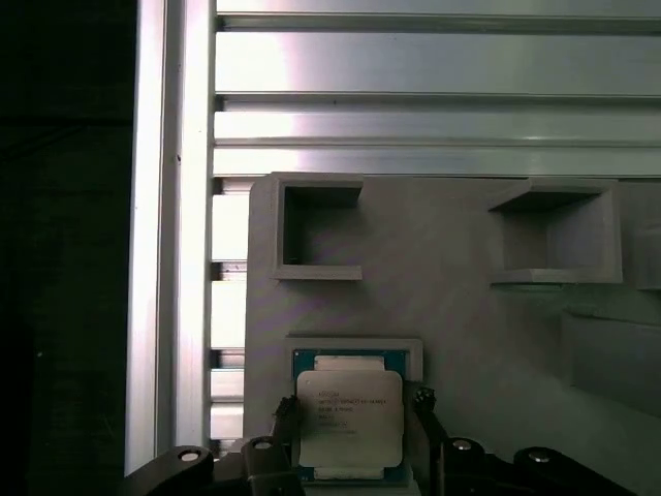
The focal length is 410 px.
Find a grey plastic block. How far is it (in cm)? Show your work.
Pixel: (561, 222)
Edge pixels: (502, 230), (619, 230)
Apparent size = 619 - 502 = 117 px
Real size ~ 4.7 cm
Distance from the camera = focal length * real size / apparent size = 410 * 4.7 / 117 = 16.5 cm
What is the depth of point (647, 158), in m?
0.196
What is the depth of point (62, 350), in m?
1.003
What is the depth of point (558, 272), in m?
0.144
